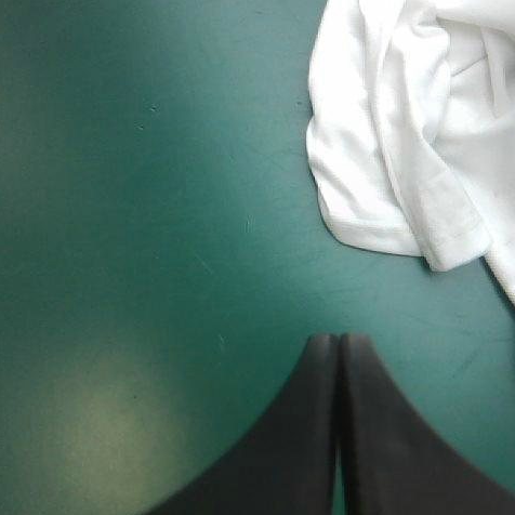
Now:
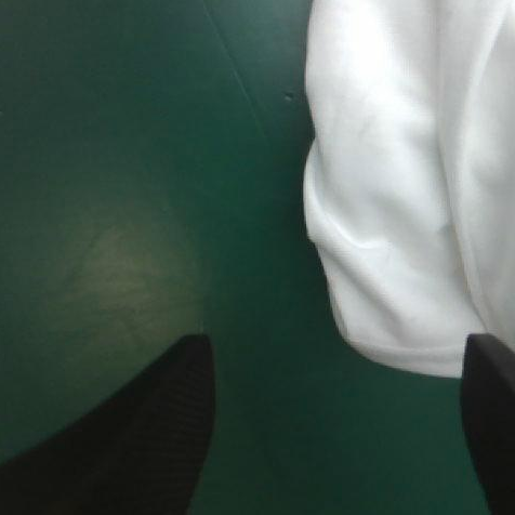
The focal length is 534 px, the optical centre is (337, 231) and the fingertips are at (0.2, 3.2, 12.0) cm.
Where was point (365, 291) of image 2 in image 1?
[337, 185]
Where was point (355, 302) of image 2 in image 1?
[332, 193]
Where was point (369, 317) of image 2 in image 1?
[340, 201]
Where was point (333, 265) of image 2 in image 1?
[320, 174]
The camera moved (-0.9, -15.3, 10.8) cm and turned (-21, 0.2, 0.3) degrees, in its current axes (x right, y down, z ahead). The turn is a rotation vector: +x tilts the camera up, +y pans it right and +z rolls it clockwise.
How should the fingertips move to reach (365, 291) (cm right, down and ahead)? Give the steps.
In image 1: (337, 185)
Lens distortion: small
Corrected for the turn = (337, 185) rotated by (21, -0.2, -0.3) degrees = (334, -29)
Parallax in y = -29 - 291 = -320 px
Pixels from centre = -29 - 231 = -260 px
Depth = (focal length * move down - pixels from centre * move ahead) / parallax = (534 * (-15.3) - (-260) * 10.8) / (-320) = (-8170.2 - (-2808)) / (-320) = -5362.2 / (-320) = 16.8 cm
Right of the camera = (x - centre x) * depth / focal length = (365 - 337) * 16.8 / 534 = 0.9 cm
Down from the camera = (y - centre y) * depth / focal length = (291 - 231) * 16.8 / 534 = 1.9 cm
From the fingertips = (right, down, depth) - fingertips = (0.9, 1.9, 16.8) - (0.2, 3.2, 12.0) = (0.7, -1.3, 4.8) cm
Between the fingers? no
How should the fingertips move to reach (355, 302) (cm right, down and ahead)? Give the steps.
In image 1: (332, 193)
Lens distortion: small
Corrected for the turn = (332, 193) rotated by (21, -0.2, -0.3) degrees = (329, -19)
Parallax in y = -19 - 302 = -321 px
Pixels from centre = -19 - 231 = -250 px
Depth = (focal length * move down - pixels from centre * move ahead) / parallax = (534 * (-15.3) - (-250) * 10.8) / (-321) = (-8170.2 - (-2700)) / (-321) = -5470.2 / (-321) = 17.0 cm
Right of the camera = (x - centre x) * depth / focal length = (355 - 337) * 17.0 / 534 = 0.6 cm
Down from the camera = (y - centre y) * depth / focal length = (302 - 231) * 17.0 / 534 = 2.3 cm
From the fingertips = (right, down, depth) - fingertips = (0.6, 2.3, 17.0) - (0.2, 3.2, 12.0) = (0.4, -0.9, 5.0) cm
Between the fingers? no
